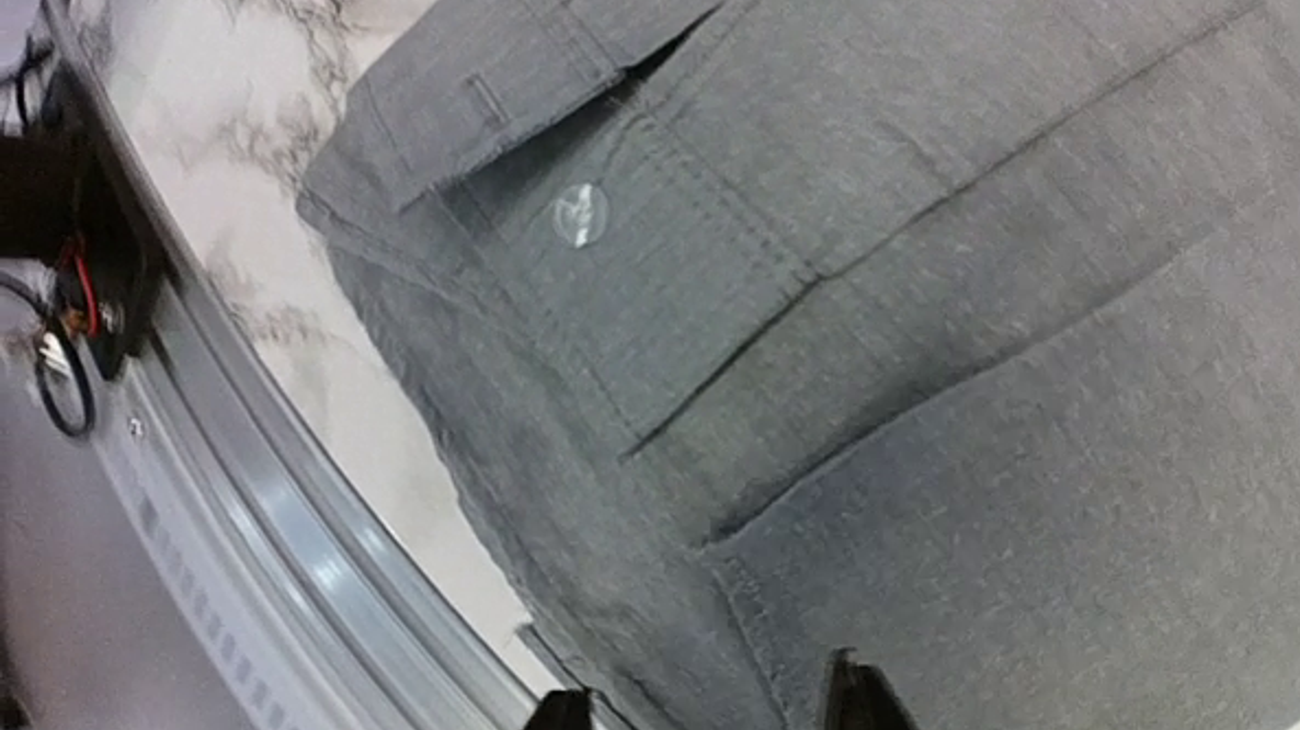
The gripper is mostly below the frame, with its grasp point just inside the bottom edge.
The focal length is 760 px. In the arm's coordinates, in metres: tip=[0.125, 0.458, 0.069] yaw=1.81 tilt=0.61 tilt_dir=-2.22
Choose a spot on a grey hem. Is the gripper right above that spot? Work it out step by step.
Grey hem: at (987, 259)
Spot straight below the gripper: (793, 611)
Gap right in the picture: about 0.036 m
Gap up in the picture: about 0.066 m
Picture right, in the arm's axes = (cos(yaw), sin(yaw)) = (cos(1.81), sin(1.81)) = (-0.237, 0.972)
Picture up, in the arm's axes = (-sin(yaw), cos(yaw)) = (-0.972, -0.237)
Move = gap right * picture right + gap up * picture up = 0.036 * (-0.237, 0.972) + 0.066 * (-0.972, -0.237) = (-0.073, 0.019) m
Goal = tip + move = (0.125, 0.458) + (-0.073, 0.019) = (0.052, 0.477) m
Length of the move = sqrt((-0.073)^2 + 0.019^2) = 0.075 m
Lined up (within 0.02 m)? 0.075 >= 0.02, so no
